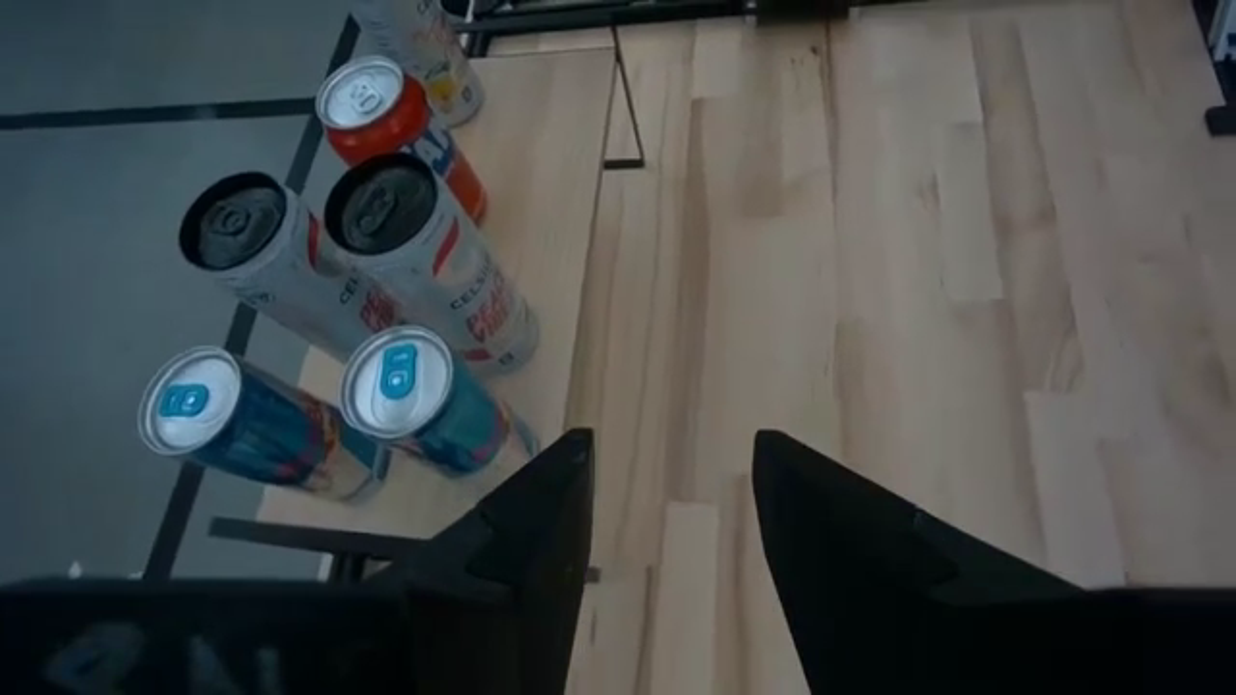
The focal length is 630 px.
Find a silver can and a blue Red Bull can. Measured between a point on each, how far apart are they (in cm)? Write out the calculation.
Silver can: at (410, 240), depth ~ 26.8 cm
Blue Red Bull can: at (224, 417), depth ~ 27.5 cm
Gap across the image ~ 11.5 cm
Depth gap = 27.5 - 26.8 = 0.7 cm
Total distance = sqrt(gap across the image**2 + depth gap**2) = sqrt(11.5**2 + 0.7**2) = 11.5 cm
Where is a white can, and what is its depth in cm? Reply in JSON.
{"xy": [421, 56], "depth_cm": 43.7}
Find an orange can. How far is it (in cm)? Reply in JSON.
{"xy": [379, 118], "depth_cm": 34.9}
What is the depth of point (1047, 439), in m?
0.469
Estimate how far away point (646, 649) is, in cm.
46.2
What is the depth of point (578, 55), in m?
0.510
